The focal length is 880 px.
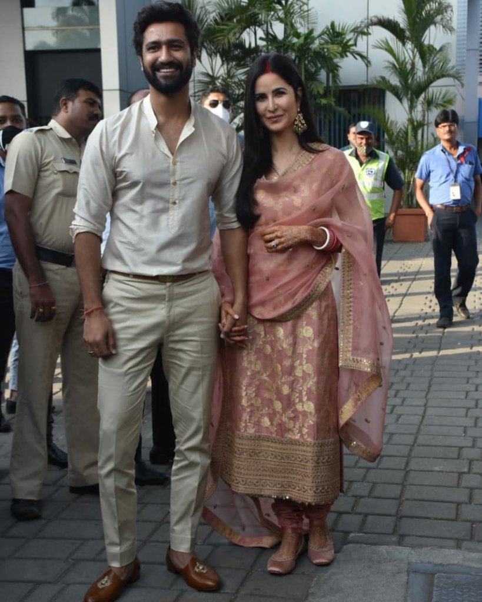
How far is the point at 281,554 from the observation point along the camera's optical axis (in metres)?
3.62

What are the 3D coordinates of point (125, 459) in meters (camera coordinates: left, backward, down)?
(0.44, -3.36, 0.60)

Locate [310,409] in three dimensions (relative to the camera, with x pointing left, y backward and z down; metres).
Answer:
(-0.28, -3.57, 0.44)

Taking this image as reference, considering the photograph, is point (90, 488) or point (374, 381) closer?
point (374, 381)

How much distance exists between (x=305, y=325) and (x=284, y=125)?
811 mm

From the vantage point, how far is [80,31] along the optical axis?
14188mm

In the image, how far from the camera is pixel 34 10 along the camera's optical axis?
14.2m

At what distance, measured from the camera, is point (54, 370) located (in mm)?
4406

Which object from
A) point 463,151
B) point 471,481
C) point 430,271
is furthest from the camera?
point 430,271

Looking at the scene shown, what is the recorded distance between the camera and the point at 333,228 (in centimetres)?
356

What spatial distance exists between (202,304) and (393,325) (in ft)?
18.4

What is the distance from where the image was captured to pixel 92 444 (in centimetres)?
459

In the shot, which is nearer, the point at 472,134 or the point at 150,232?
the point at 150,232

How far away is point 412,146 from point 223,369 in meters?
13.7

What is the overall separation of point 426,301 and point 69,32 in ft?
25.5

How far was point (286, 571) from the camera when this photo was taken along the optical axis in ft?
11.6

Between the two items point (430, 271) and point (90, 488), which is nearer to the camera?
point (90, 488)

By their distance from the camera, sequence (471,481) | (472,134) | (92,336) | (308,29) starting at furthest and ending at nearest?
(472,134) > (308,29) > (471,481) > (92,336)

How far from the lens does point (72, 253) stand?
4324 millimetres

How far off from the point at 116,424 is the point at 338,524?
131 cm

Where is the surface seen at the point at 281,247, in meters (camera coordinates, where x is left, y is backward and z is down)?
(-0.16, -3.48, -0.21)

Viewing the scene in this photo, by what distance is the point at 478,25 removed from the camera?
25.4 m

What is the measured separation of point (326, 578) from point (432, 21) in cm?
1481
